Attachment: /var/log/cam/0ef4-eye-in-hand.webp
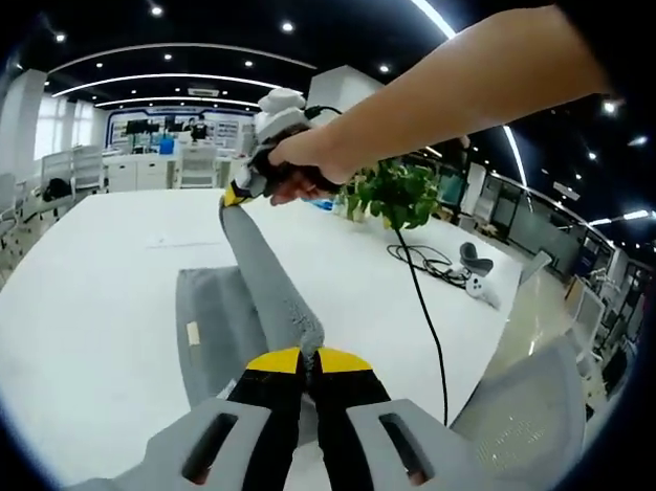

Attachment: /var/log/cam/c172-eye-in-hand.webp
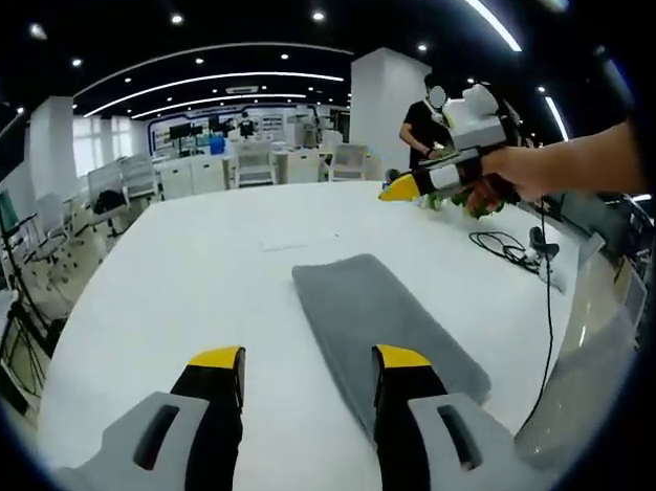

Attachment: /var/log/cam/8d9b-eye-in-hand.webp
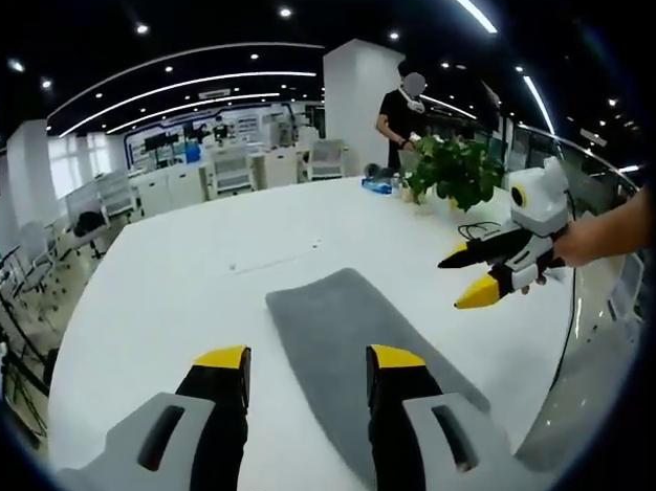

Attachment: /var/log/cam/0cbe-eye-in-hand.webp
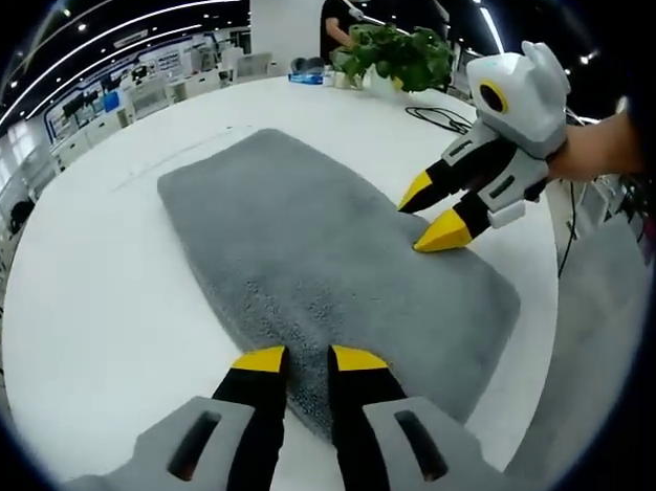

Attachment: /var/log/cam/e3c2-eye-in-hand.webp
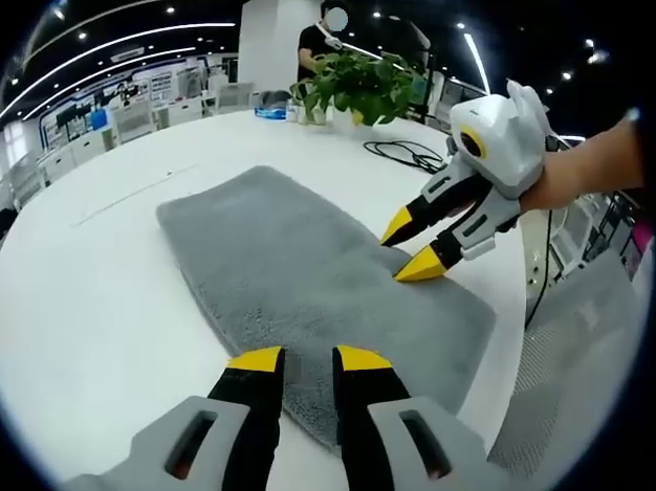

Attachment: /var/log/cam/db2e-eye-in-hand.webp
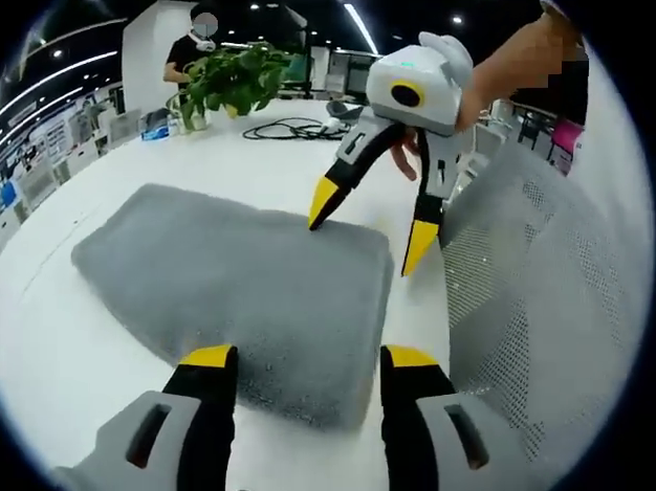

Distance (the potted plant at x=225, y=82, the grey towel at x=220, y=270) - 0.6 meters
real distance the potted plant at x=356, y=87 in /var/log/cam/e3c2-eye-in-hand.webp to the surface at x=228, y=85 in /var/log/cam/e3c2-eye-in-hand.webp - 2.2 meters
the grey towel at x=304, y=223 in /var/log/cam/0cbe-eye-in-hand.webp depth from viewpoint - 0.2 meters
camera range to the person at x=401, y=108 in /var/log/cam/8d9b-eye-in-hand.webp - 1.4 meters
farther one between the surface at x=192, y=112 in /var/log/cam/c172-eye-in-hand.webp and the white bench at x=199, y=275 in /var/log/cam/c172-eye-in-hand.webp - the surface at x=192, y=112 in /var/log/cam/c172-eye-in-hand.webp
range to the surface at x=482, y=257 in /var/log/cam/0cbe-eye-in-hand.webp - 0.2 meters
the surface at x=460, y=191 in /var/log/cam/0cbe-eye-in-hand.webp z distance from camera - 0.3 meters
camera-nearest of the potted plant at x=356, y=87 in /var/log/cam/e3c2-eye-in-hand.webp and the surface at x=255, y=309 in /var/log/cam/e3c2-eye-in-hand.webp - the surface at x=255, y=309 in /var/log/cam/e3c2-eye-in-hand.webp
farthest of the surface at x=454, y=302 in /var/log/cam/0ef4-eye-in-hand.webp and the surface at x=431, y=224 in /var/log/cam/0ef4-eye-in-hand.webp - the surface at x=431, y=224 in /var/log/cam/0ef4-eye-in-hand.webp
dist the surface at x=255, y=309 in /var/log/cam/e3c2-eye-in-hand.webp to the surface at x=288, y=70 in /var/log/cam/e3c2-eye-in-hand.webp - 3.1 meters
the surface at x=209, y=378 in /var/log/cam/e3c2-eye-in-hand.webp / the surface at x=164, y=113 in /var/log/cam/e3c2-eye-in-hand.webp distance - 2.7 meters
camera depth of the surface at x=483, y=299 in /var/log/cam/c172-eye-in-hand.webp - 0.4 meters
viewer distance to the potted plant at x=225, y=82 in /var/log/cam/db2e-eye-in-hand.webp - 0.4 meters
